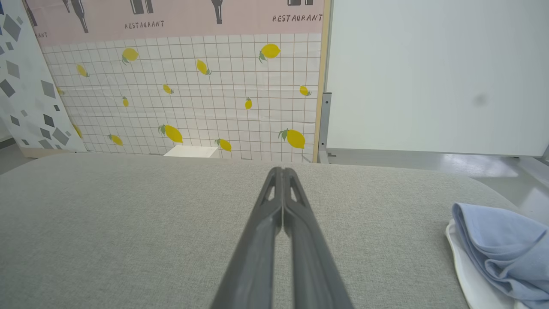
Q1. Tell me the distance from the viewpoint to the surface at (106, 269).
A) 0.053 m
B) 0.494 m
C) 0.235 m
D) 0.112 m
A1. C

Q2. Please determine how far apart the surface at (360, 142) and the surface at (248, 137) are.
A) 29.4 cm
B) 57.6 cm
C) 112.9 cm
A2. B

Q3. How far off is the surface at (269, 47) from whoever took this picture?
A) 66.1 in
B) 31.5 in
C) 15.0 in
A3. B

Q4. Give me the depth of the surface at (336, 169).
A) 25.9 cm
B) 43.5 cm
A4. B

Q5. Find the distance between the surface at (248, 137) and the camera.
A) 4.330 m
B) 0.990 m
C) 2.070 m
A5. B

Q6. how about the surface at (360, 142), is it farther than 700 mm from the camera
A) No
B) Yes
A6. B

